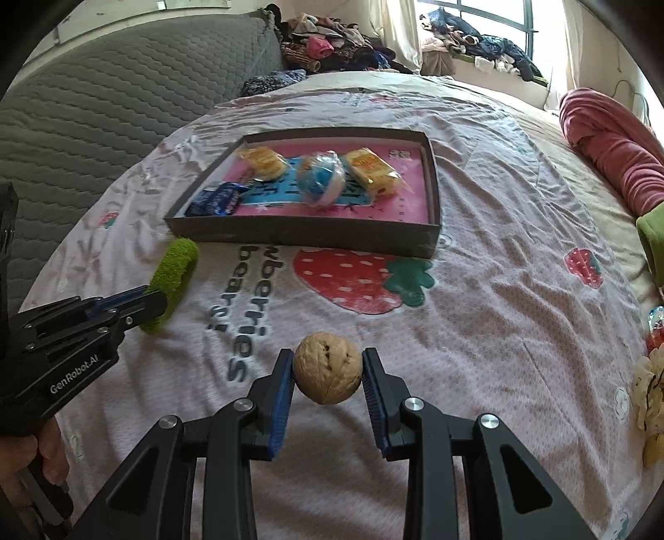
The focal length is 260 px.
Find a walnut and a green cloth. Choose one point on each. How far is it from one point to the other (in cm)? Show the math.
Walnut: at (328, 362), depth ≈ 9.7 cm
Green cloth: at (174, 272), depth ≈ 16.8 cm
Offset across the image ≈ 12.5 cm
Depth offset = 16.8 − 9.7 = 7.1 cm
Distance = √(offset across the image² + depth offset²) = √(12.5² + 7.1²) = 14.4 cm
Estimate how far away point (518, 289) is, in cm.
17.0
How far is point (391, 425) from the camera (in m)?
0.067
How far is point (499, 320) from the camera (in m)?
0.158
